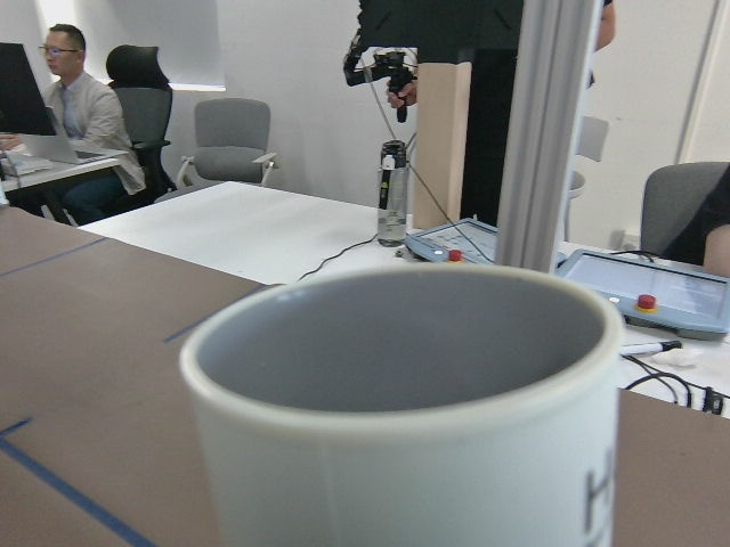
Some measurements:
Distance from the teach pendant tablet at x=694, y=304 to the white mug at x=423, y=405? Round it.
It comes to 95 centimetres.
